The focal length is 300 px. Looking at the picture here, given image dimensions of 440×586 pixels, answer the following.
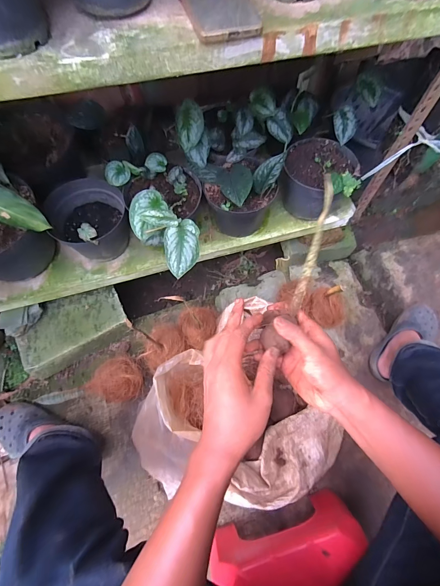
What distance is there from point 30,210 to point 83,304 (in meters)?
0.32

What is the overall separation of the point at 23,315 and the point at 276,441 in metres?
0.67

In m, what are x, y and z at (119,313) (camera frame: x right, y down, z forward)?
(-0.260, 0.055, 0.784)

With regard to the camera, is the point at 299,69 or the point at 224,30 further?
the point at 299,69

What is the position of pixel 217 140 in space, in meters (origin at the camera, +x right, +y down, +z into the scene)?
(-0.005, -0.361, 0.716)

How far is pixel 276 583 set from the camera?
466 mm

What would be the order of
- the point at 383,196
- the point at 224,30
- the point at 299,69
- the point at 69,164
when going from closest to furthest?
the point at 224,30 → the point at 299,69 → the point at 69,164 → the point at 383,196

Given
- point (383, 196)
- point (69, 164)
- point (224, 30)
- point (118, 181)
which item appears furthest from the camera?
point (383, 196)

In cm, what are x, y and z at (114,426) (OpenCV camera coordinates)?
(-26.2, 33.4, 73.7)

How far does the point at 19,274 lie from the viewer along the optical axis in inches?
27.32

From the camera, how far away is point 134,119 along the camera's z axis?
0.75m

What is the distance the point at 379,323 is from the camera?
0.84m

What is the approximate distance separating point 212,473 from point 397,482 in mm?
217

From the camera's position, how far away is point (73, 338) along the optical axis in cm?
76.5

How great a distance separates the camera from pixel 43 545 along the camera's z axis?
0.32 metres

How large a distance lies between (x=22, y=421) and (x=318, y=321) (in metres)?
0.78

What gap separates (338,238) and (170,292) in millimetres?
559

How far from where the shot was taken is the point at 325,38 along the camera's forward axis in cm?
38.1

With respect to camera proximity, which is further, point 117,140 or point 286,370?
point 117,140

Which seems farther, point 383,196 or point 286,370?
point 383,196

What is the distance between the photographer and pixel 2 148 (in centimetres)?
69.8

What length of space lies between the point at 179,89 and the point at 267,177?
459 mm

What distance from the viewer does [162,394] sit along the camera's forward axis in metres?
0.53
